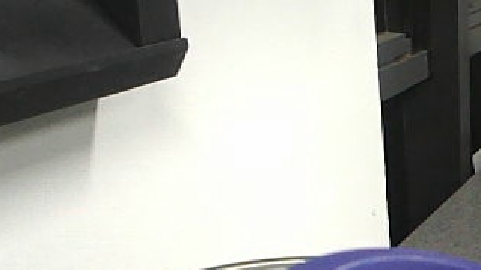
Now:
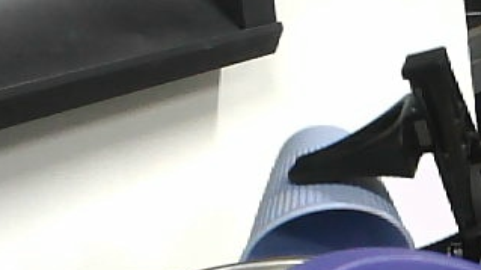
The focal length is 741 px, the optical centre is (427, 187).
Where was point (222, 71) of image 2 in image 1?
[102, 100]
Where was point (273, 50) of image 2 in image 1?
[175, 73]
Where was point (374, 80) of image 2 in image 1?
[284, 105]
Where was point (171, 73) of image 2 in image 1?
[41, 105]
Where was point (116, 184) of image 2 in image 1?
out of view
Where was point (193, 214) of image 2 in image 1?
out of view
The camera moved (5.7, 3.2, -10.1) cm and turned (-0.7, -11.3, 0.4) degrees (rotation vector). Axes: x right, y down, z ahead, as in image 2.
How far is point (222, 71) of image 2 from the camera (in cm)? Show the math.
In image 1: (102, 100)
Lens distortion: small
Corrected for the turn = (102, 100) rotated by (0.7, 11.3, -0.4) degrees = (263, 98)
Parallax in x = 263 - 222 = 41 px
Pixels from centre = 263 - 427 = -164 px
Depth = (focal length * move right - pixels from centre * move ahead) / parallax = (741 * 5.7 - (-164) * (-10.1)) / 41 = (4223.7 - 1656.4) / 41 = 2567.3 / 41 = 62.6 cm
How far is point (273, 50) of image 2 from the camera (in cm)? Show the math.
In image 1: (175, 73)
Lens distortion: small
Corrected for the turn = (175, 73) rotated by (0.7, 11.3, -0.4) degrees = (329, 70)
Parallax in x = 329 - 273 = 56 px
Pixels from centre = 329 - 427 = -98 px
Depth = (focal length * move right - pixels from centre * move ahead) / parallax = (741 * 5.7 - (-98) * (-10.1)) / 56 = (4223.7 - 989.8) / 56 = 3233.9 / 56 = 57.7 cm
